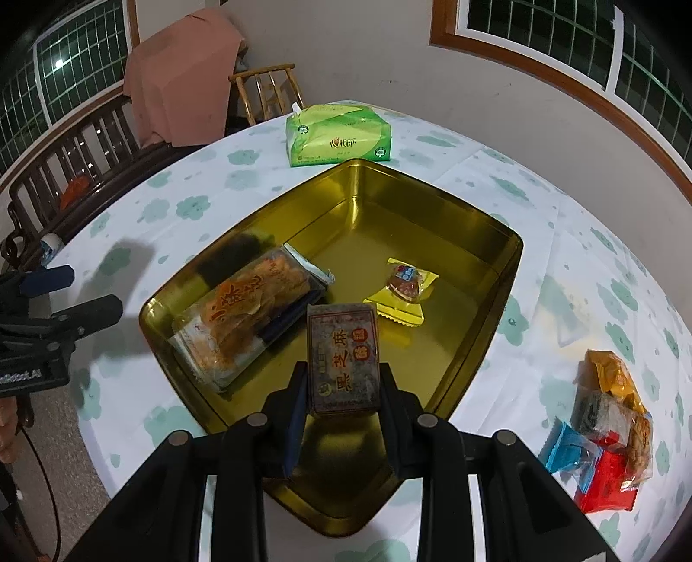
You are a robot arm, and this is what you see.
Guess how far the surface at (236, 355) is from the lens.
A: 10.1 centimeters
B: 15.4 centimeters
C: 23.5 centimeters
D: 6.6 centimeters
B: 15.4 centimeters
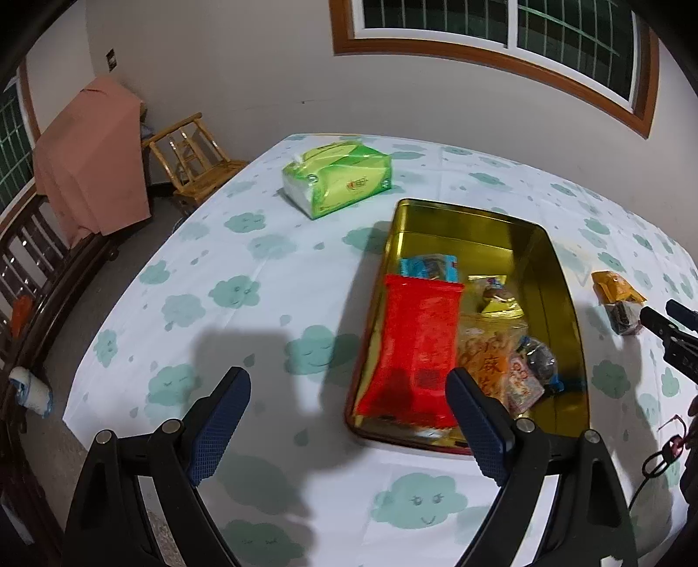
Guess how far the surface at (456, 277) is from the lens.
A: 38.0 centimeters
B: 23.6 centimeters
B: 23.6 centimeters
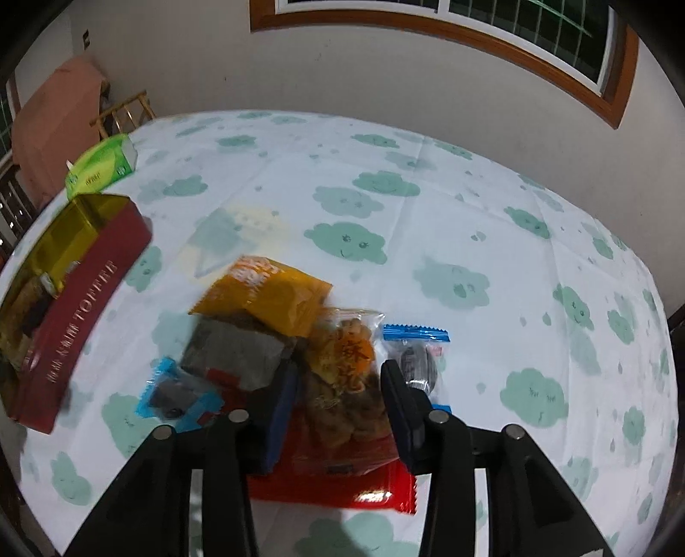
Guess how far the surface at (406, 127) is from the lens.
A: 85.6 centimeters
B: 121.6 centimeters
A: 85.6 centimeters
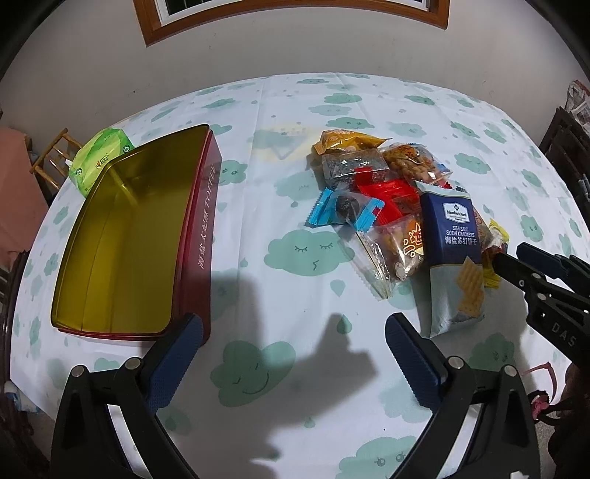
Guess how far the surface at (357, 404) is from the lens.
A: 7.0 centimeters
B: 3.9 centimeters
C: 12.6 centimeters
C: 12.6 centimeters
